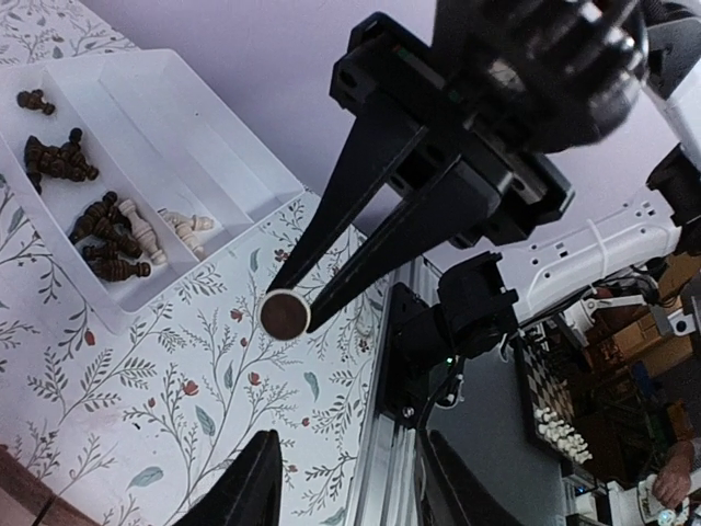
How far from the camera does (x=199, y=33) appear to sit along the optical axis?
1.457 ft

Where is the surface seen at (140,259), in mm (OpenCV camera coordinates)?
(-163, 1, 264)

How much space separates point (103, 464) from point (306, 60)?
492 millimetres

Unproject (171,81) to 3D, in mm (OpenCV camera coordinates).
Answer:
(-225, -225, 406)

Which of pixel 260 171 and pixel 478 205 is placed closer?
pixel 478 205

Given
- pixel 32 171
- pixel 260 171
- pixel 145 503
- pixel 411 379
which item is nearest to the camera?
pixel 145 503

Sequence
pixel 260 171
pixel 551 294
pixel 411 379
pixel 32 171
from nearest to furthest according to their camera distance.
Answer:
1. pixel 32 171
2. pixel 551 294
3. pixel 411 379
4. pixel 260 171

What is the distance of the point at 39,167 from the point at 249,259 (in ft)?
0.695

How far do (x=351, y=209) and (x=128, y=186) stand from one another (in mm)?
231

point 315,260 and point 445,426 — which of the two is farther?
point 445,426

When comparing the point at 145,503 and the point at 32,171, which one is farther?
the point at 32,171

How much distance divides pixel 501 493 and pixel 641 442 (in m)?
2.840

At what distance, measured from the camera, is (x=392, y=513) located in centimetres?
28.5

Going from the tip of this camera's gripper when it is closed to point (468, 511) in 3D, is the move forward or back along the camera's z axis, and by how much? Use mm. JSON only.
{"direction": "back", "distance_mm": 38}

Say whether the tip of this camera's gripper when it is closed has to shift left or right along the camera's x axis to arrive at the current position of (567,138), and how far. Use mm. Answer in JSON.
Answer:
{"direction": "right", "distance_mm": 41}

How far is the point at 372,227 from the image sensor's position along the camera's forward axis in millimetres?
589

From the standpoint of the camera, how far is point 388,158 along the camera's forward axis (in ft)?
0.382

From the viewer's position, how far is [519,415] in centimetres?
55.0

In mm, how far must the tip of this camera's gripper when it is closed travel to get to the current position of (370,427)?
263

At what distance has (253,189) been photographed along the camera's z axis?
413 mm

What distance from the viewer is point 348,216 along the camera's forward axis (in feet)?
0.400

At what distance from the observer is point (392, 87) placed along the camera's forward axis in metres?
0.115

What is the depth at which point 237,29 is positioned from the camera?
1.435 ft

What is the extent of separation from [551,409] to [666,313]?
30.0 centimetres

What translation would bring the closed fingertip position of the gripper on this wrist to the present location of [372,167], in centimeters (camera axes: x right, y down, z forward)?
(0.8, -8.1, 2.4)

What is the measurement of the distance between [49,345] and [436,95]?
0.841 feet

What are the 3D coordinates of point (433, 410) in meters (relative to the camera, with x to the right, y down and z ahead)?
(0.100, 0.179, 0.405)
